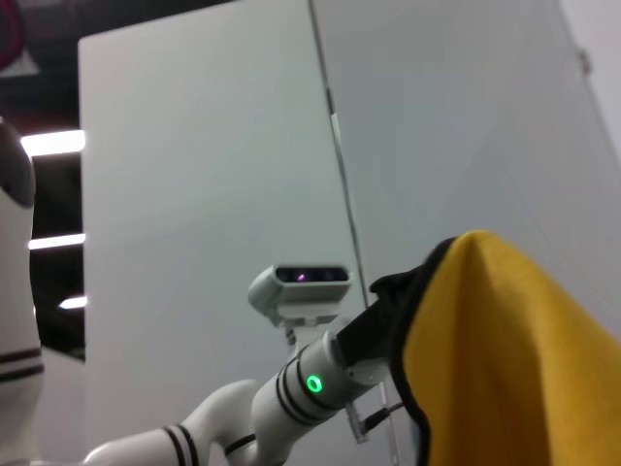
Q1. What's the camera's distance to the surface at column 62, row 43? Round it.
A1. The surface at column 62, row 43 sits about 3.25 m away.

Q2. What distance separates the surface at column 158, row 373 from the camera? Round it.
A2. I'd say 0.78 m.

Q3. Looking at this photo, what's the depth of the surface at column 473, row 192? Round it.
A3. It's roughly 0.82 m from the lens.

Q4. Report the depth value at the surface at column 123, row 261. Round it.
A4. About 0.85 m.

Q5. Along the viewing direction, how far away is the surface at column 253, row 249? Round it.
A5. It's about 0.83 m away.

